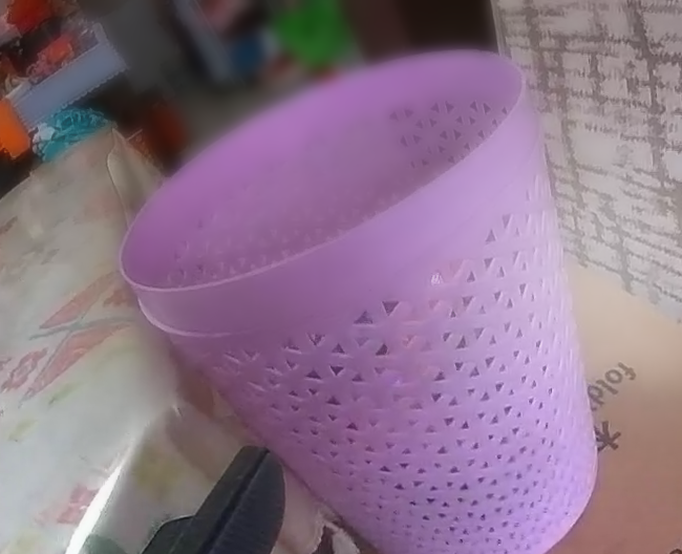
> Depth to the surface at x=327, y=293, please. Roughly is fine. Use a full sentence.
In camera coordinates, the surface at x=327, y=293 has a depth of 9 inches.
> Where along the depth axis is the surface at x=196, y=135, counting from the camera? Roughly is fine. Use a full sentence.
From where the picture was taken, the surface at x=196, y=135 is about 145 inches away.
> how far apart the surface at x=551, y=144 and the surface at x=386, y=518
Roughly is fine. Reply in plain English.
Straight-line distance, the surface at x=551, y=144 to the surface at x=386, y=518: 15 inches.
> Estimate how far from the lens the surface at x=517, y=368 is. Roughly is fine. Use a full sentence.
As far as I can tell, the surface at x=517, y=368 is 11 inches from the camera.
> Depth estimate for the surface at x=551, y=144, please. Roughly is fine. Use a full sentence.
The range from the camera to the surface at x=551, y=144 is 22 inches.
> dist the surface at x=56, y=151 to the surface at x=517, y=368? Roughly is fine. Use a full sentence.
Going straight from the surface at x=56, y=151 to the surface at x=517, y=368 covers 110 inches.
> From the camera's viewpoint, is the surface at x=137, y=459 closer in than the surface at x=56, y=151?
yes
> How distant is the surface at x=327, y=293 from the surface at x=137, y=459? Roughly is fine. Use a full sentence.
The Euclidean distance from the surface at x=137, y=459 to the surface at x=327, y=293 measures 4 inches.
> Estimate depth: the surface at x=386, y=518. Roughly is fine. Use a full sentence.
Seen from the camera, the surface at x=386, y=518 lies at a depth of 13 inches.
